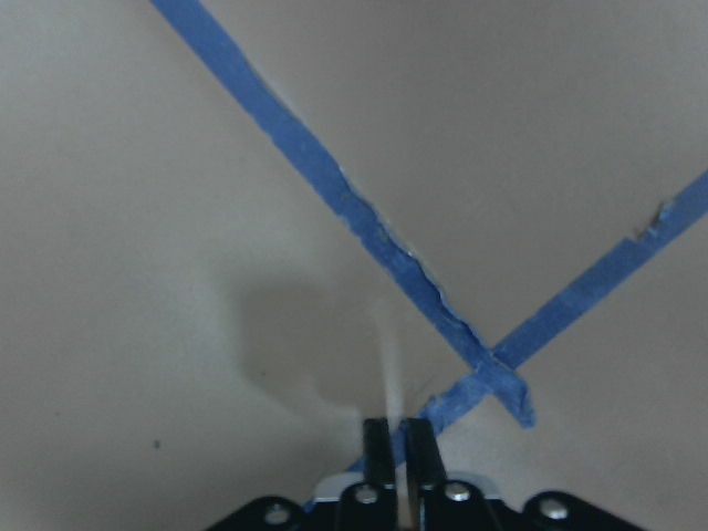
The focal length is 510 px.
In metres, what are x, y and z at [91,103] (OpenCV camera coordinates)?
(-0.072, -0.045, 0.140)

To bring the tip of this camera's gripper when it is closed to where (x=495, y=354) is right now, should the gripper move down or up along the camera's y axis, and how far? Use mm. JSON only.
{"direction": "up", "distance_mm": 31}

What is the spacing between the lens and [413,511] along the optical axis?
13.3 cm

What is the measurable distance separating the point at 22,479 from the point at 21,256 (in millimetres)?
71

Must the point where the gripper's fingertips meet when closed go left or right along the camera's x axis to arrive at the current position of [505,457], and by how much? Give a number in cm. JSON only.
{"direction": "right", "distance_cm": 3.4}

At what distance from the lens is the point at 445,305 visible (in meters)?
0.151

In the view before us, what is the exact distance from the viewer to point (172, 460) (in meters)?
0.158

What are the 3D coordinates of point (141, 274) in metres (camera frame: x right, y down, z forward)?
(-0.062, 0.002, 0.148)

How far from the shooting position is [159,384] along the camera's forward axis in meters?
0.154

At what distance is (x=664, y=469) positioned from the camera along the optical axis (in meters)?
0.161

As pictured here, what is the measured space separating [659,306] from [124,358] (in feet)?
0.522

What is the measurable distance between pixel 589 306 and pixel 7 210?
0.170 m

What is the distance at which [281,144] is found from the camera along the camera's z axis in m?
0.142

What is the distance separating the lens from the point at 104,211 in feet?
0.475

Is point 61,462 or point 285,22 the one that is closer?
point 285,22

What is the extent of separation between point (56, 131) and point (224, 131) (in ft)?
0.151

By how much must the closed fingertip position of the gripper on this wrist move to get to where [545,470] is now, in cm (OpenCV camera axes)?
(4.7, 0.6, 0.0)

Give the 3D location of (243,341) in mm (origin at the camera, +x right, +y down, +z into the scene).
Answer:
(-33, 22, 151)

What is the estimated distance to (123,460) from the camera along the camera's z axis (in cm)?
15.8

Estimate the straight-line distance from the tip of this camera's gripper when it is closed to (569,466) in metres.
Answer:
0.054

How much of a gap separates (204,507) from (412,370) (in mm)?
79

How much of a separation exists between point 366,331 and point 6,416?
0.371 ft

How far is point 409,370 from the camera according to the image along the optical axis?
154 millimetres
